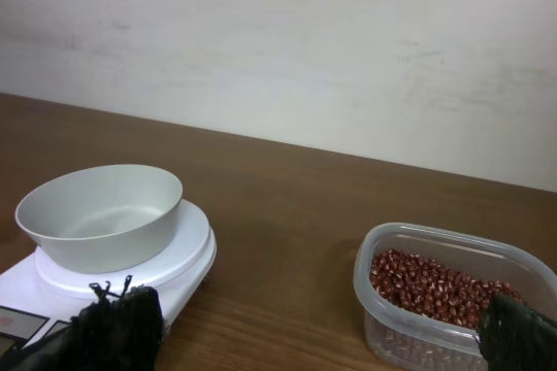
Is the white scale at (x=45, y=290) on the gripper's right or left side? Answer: Left
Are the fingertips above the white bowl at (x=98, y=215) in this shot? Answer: No
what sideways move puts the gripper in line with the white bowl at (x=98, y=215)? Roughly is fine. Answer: Left by 22 cm
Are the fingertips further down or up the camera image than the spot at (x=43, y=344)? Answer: Up
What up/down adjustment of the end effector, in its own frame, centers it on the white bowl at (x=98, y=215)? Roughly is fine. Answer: Down by 9 cm
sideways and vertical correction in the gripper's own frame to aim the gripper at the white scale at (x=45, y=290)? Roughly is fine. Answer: Left by 23 cm and down by 12 cm
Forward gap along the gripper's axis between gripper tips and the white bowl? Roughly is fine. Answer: 21 cm
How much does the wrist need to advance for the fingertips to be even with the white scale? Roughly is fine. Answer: 14 cm
